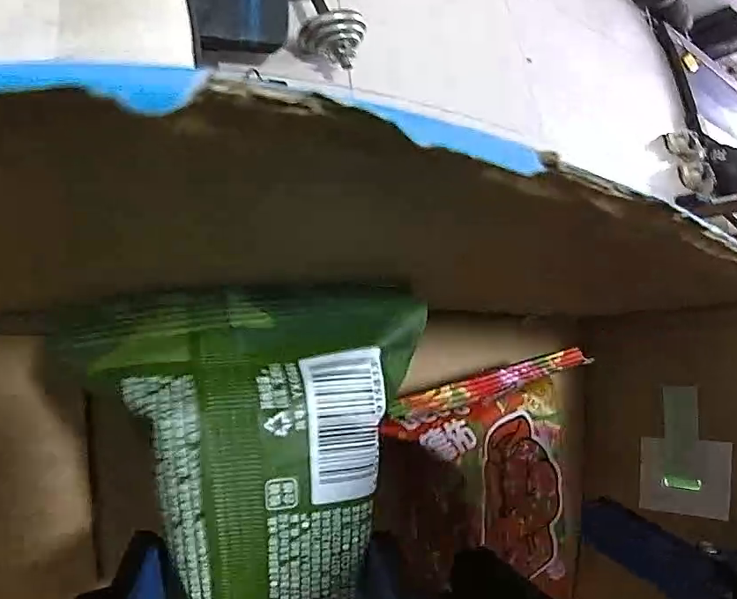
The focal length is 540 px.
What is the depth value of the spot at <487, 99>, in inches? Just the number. 49.3
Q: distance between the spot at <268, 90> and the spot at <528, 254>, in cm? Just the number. 7.1
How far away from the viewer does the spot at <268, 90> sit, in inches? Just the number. 1.7
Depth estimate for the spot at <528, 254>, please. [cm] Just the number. 10.3
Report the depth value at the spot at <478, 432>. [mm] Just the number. 143
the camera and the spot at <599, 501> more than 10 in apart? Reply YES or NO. NO.
